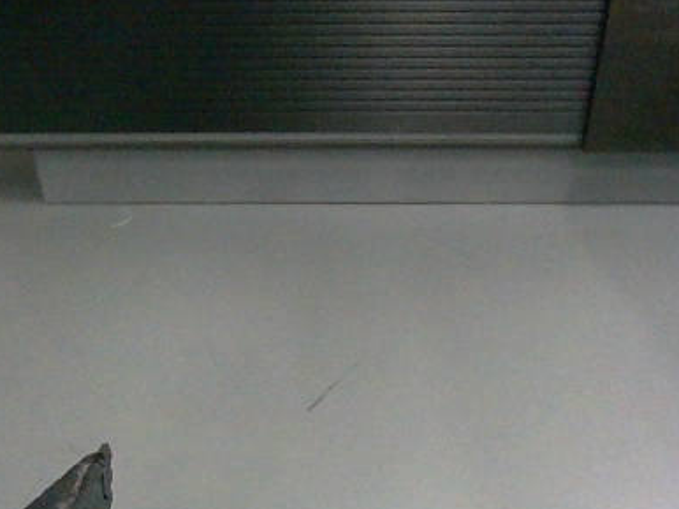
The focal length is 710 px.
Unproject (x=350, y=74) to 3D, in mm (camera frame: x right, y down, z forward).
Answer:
(23, -379, 1528)

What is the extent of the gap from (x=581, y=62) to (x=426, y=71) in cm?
32.3

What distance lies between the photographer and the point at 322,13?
147.7 cm

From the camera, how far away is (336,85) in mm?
1538

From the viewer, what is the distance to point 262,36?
1497 mm

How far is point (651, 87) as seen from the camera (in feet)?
4.991

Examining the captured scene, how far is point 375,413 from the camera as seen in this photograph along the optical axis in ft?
3.314

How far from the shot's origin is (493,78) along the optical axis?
153.0 centimetres

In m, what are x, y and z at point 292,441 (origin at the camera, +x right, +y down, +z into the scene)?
(-0.065, 0.257, 0.953)

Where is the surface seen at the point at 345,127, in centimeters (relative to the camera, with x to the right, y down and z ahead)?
(1.2, -27.6, 157.5)

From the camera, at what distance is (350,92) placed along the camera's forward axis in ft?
5.065

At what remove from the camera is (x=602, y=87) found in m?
1.522

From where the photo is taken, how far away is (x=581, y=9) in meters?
1.472
